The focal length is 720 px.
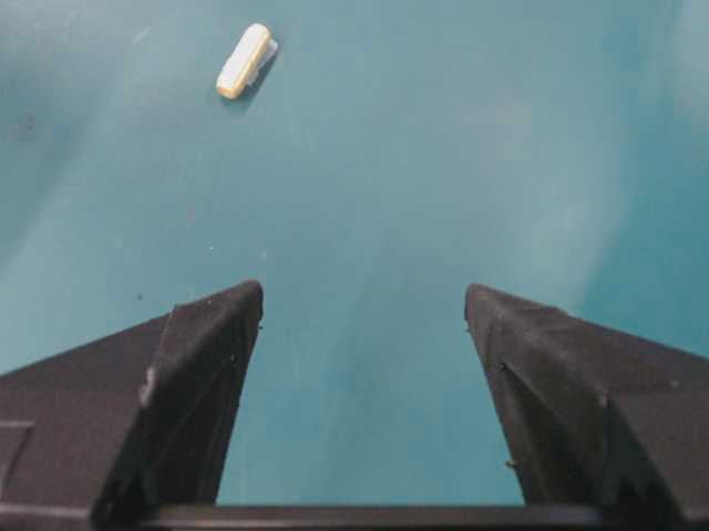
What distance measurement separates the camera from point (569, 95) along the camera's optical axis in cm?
24.1

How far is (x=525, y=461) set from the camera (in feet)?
0.40

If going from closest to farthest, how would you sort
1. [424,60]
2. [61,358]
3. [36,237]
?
[61,358] → [36,237] → [424,60]

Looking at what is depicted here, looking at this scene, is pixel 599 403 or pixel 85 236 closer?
pixel 599 403

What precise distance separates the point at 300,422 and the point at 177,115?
0.10 m

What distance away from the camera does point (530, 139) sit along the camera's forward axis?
0.769 feet

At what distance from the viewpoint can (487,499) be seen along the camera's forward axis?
0.21 m

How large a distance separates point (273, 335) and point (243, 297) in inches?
2.63

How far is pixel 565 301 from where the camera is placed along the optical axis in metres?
0.23

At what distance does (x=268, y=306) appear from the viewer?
8.16 inches

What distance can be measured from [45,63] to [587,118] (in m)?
0.17

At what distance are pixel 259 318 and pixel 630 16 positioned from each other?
0.18 metres

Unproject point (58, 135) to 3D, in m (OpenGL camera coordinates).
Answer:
(-0.083, 0.040, -0.204)

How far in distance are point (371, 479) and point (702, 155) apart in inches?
6.19

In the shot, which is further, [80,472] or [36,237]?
[36,237]

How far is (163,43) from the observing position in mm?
216

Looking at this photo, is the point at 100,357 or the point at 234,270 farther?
the point at 234,270

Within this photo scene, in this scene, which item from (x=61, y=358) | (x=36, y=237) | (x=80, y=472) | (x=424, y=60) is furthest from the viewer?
(x=424, y=60)

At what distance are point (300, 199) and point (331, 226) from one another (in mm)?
12

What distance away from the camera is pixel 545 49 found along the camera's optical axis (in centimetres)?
24.2

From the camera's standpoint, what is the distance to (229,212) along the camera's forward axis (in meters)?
0.21

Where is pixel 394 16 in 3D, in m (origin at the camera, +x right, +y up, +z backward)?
(0.015, 0.084, -0.233)

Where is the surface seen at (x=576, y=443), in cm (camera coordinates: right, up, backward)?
(3.1, -2.3, -9.8)
